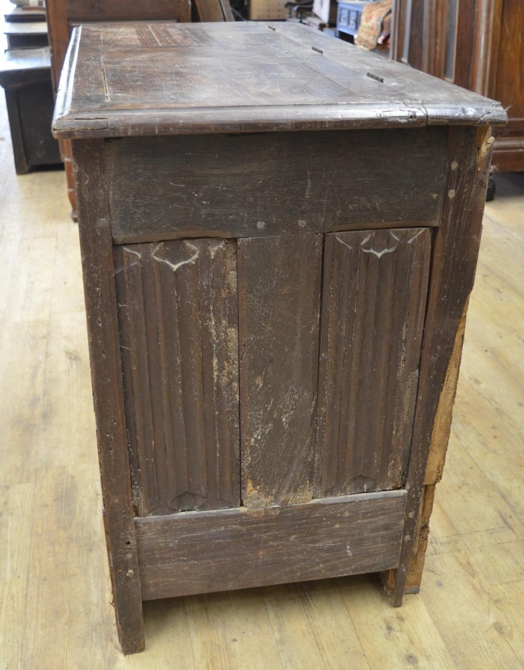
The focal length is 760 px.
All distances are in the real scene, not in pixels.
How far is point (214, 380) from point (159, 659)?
0.52 metres

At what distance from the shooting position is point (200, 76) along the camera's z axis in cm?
125

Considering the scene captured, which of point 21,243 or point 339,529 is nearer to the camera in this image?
point 339,529

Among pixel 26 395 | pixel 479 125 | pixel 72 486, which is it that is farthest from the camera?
pixel 26 395

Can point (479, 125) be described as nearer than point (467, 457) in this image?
Yes

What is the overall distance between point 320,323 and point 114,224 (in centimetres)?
34

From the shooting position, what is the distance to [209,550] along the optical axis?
1279 mm

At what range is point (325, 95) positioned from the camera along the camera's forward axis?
1086 mm

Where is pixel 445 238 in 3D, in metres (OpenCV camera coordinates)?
(0.26, -0.14, 1.10)

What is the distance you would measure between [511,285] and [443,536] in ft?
4.46

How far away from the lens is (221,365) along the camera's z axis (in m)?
1.15

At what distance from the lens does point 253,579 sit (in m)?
1.33

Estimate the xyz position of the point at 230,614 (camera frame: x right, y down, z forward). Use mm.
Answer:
(-58, 510, 1394)

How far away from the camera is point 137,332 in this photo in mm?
1092

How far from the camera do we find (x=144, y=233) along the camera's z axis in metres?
1.02

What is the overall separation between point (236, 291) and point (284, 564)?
52 centimetres

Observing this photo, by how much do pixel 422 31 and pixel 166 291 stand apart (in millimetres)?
3076

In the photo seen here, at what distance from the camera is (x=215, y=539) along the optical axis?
1.27 meters

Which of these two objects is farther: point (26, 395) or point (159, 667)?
point (26, 395)

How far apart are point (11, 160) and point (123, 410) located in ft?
11.7

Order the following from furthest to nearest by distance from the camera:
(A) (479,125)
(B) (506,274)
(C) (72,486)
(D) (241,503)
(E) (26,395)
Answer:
(B) (506,274), (E) (26,395), (C) (72,486), (D) (241,503), (A) (479,125)

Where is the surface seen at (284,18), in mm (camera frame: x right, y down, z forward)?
(178, -2540, 6113)

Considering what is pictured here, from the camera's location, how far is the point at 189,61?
1416 millimetres
